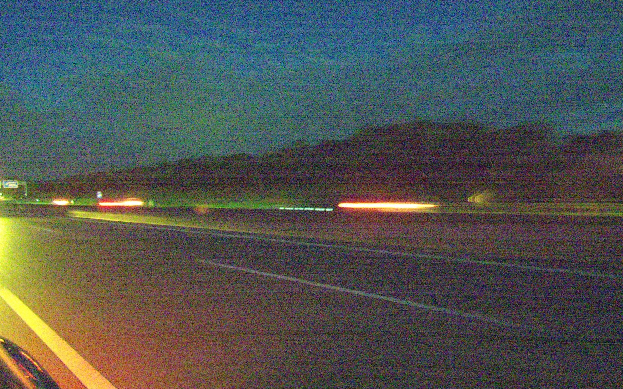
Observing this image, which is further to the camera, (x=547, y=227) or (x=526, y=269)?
(x=547, y=227)

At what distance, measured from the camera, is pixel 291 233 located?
12.7 meters

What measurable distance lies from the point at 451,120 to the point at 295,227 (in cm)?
3437

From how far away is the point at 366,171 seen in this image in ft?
128

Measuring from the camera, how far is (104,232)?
15.6 m

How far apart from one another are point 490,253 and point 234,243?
7.34m

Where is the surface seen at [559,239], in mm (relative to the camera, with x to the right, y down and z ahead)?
(5428, 966, 7682)

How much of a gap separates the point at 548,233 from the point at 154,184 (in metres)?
74.6

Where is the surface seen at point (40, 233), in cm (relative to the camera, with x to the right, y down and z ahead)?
(-1281, 177, 1596)

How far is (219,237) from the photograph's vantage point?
12.7 m

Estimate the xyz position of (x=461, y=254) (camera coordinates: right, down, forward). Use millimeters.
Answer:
(3591, 1405, 8370)

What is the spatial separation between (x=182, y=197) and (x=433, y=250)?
59.0 metres

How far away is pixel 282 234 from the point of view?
1295 cm

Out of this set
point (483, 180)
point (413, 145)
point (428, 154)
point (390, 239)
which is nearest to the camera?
point (390, 239)

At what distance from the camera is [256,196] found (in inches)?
1888

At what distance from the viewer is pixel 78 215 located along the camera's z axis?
2881 centimetres

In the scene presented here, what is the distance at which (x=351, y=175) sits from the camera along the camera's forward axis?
3956cm

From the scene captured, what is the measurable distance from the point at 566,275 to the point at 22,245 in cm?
1500

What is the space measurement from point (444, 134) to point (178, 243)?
95.5 ft

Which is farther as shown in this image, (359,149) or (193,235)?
(359,149)

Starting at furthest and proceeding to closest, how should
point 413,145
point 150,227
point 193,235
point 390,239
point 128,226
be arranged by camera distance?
1. point 413,145
2. point 128,226
3. point 150,227
4. point 193,235
5. point 390,239

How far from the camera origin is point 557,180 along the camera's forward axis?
89.1 ft

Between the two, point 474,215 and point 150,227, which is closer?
point 474,215
